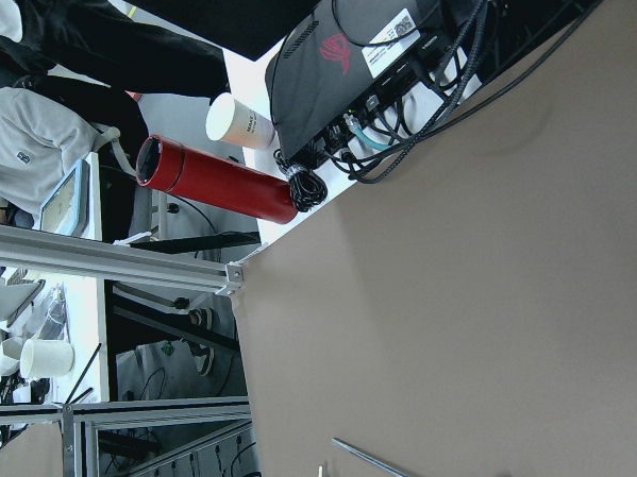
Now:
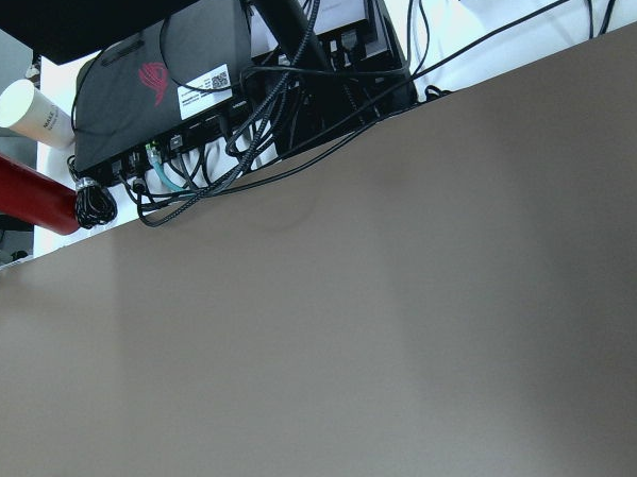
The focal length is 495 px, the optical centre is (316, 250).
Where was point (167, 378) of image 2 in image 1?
[423, 327]
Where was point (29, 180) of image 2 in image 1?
[247, 177]
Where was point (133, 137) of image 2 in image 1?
[330, 111]
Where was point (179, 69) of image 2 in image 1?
[359, 32]
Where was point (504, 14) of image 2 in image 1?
out of view
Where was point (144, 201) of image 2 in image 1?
[354, 168]
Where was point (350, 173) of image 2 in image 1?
[586, 63]
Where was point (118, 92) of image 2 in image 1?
[306, 76]
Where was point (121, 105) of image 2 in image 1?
[311, 87]
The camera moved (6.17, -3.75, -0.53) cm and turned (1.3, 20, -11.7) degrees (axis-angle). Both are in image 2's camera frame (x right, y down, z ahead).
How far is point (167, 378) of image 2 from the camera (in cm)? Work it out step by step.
In image 1: (423, 327)
Lens distortion: small
With the camera's turn undone = (423, 327) rotated by (-1.3, -20, 11.7) degrees = (230, 340)
Disparity in x = 230 - 167 = 63 px
Pixels from centre = 230 - 316 = -86 px
Depth = (focal length * move right - pixels from centre * move ahead) / disparity = (495 * 6.17 - (-86) * (-0.53)) / 63 = (3054.15 - 45.58) / 63 = 3008.57 / 63 = 47.8 cm
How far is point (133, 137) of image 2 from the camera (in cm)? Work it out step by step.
In image 1: (330, 111)
Lens distortion: small
With the camera's turn undone = (330, 111) rotated by (-1.3, -20, 11.7) degrees = (182, 105)
Disparity in x = 182 - 133 = 49 px
Pixels from centre = 182 - 316 = -134 px
Depth = (focal length * move right - pixels from centre * move ahead) / disparity = (495 * 6.17 - (-134) * (-0.53)) / 49 = (3054.15 - 71.02) / 49 = 2983.13 / 49 = 60.9 cm
